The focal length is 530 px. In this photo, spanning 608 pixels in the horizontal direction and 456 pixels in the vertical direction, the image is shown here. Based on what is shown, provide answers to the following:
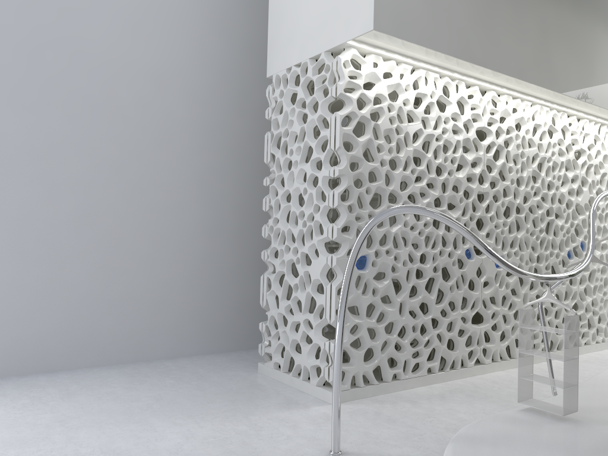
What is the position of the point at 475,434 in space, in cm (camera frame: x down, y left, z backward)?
(136, -113, -347)

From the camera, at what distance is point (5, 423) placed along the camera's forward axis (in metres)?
3.85

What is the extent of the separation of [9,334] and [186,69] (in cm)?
340

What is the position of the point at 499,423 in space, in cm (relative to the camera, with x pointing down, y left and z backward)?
(137, -137, -370)

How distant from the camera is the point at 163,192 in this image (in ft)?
19.6

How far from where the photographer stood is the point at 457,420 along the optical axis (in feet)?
13.8

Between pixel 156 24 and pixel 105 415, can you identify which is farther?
pixel 156 24

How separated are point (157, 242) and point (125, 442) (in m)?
2.75

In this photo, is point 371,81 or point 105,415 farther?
point 371,81

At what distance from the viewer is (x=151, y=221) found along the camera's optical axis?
5.90 meters

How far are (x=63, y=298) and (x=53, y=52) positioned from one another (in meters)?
2.49

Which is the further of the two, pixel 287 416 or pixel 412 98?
pixel 412 98

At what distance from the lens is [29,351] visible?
204 inches

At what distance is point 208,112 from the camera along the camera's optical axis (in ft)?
20.7

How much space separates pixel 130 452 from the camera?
11.1 ft

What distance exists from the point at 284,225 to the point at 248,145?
179 cm

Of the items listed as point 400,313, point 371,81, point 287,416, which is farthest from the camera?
point 400,313

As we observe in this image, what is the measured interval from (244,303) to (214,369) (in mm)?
1147

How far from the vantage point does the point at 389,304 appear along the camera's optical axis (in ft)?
16.2

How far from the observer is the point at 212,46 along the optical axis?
6338 mm

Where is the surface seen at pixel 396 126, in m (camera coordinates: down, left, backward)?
(-0.96, -0.87, -4.95)

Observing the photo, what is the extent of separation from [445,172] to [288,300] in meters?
2.05

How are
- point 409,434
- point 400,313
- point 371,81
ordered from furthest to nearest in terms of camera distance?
1. point 400,313
2. point 371,81
3. point 409,434
